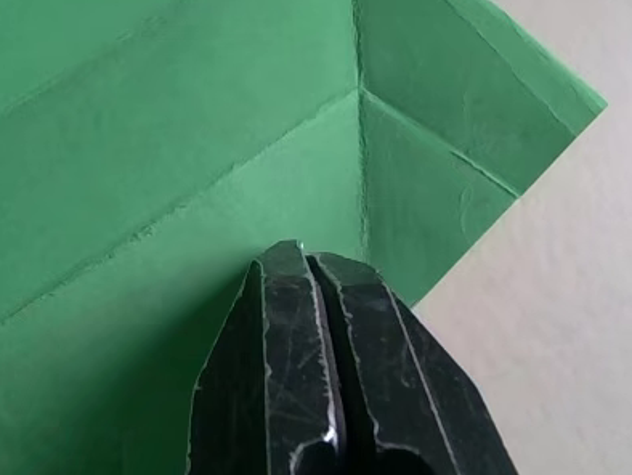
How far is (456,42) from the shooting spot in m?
0.123

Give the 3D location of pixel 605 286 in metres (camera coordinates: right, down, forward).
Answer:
(0.051, 0.009, 0.117)

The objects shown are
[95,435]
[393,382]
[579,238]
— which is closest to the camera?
[393,382]

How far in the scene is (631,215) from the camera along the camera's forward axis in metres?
0.122

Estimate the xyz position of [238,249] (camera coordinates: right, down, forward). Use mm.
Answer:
(-13, 2, 105)

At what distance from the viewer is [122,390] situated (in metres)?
0.093

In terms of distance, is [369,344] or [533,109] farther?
[533,109]

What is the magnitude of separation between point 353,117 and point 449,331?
0.041 metres

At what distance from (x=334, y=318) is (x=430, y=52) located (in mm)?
68

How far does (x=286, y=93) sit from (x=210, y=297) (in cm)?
4.1

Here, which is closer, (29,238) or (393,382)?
(393,382)

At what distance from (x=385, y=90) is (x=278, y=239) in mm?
36

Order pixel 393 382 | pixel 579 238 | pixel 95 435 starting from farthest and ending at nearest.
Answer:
pixel 579 238
pixel 95 435
pixel 393 382

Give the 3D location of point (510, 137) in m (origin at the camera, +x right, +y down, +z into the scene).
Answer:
(0.036, -0.019, 0.119)

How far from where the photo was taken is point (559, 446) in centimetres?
10.6

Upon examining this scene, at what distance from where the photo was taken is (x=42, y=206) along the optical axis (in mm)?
99

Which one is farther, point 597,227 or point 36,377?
point 597,227

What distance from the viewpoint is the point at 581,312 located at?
114 millimetres

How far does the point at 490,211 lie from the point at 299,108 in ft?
0.128

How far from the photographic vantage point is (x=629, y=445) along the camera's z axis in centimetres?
10.7

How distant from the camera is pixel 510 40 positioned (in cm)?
12.7

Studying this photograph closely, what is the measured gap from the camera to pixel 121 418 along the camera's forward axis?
0.091 metres

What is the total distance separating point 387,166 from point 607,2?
0.228 feet
